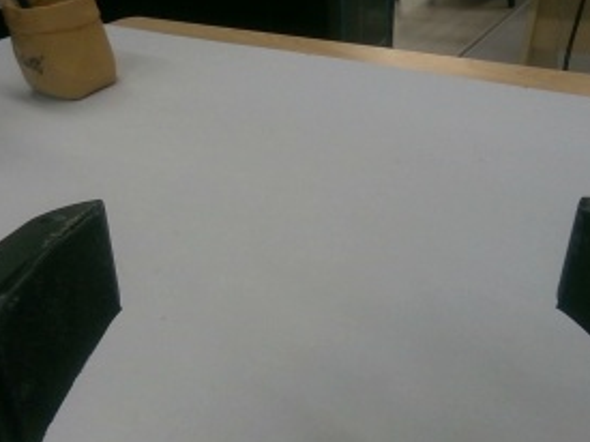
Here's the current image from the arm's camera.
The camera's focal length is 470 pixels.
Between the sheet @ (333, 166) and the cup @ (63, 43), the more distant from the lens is the cup.
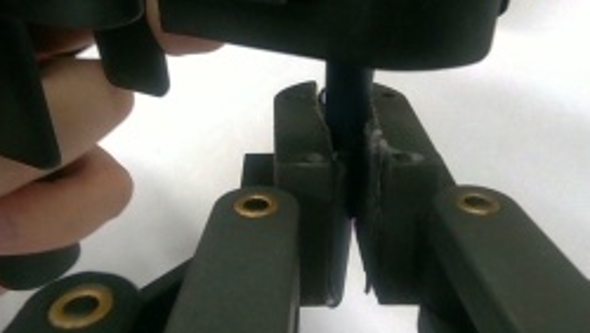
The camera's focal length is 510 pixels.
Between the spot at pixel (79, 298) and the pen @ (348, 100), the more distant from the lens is the pen @ (348, 100).
